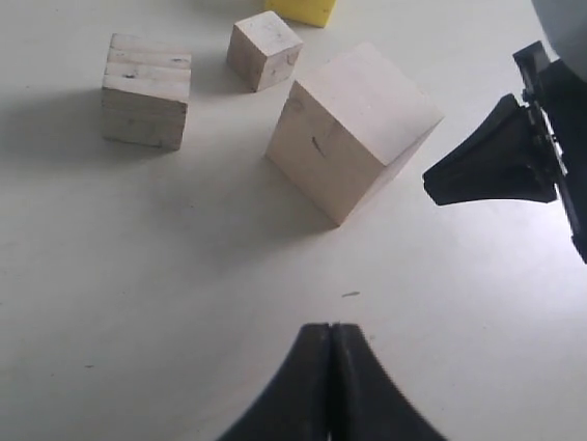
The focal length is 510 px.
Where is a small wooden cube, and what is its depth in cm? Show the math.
Position in the image: (148, 73)
Edge pixels: (137, 144), (153, 42)
Span in pixels = √((153 − 137)² + (144 − 42)²) = 103 px
Actual span ≈ 6.8 cm
Depth = focal length × actual span ÷ span in pixels = 510 × 6.8 ÷ 103 = 33.7 cm
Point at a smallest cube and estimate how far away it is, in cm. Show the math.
Position in the image: (263, 51)
Edge pixels: (237, 23), (288, 77)
Span in pixels = √((288 − 237)² + (77 − 23)²) = 74 px
Actual span ≈ 5.9 cm
Depth = focal length × actual span ÷ span in pixels = 510 × 5.9 ÷ 74 = 40.7 cm
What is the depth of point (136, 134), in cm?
34.5
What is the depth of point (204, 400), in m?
0.287
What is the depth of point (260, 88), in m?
0.413
